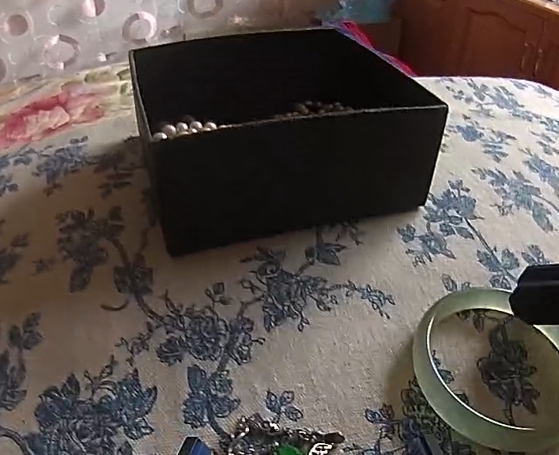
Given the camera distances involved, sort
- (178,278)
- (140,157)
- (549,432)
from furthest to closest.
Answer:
1. (140,157)
2. (178,278)
3. (549,432)

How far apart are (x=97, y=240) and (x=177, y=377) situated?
0.089 meters

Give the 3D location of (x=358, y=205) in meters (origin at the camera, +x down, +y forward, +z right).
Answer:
(-0.011, 0.221, 0.036)

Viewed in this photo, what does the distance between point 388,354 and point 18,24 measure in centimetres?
204.0

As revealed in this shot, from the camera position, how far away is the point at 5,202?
24.6 cm

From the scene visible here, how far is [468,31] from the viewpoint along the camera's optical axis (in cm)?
153.8

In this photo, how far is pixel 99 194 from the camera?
24.6 cm

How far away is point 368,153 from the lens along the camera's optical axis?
8.02 inches

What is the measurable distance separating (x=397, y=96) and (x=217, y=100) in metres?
0.109

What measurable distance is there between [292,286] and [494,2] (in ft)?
5.242

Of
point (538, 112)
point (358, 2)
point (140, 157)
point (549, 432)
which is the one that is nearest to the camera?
point (549, 432)

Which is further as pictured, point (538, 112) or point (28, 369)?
point (538, 112)

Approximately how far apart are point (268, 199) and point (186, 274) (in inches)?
1.78

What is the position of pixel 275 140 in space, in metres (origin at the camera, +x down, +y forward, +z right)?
(-0.034, 0.186, -0.002)

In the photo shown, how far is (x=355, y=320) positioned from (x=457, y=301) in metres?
0.043

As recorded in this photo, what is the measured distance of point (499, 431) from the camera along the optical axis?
133 mm

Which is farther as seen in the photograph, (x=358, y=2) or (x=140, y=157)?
(x=358, y=2)

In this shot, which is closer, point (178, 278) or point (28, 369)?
point (28, 369)

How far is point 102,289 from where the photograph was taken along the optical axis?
0.191 meters

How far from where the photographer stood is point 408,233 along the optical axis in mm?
221

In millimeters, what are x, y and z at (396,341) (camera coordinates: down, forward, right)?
(41, 171, 43)

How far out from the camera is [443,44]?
1671 mm

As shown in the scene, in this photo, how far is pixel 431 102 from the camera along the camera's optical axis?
0.696 ft
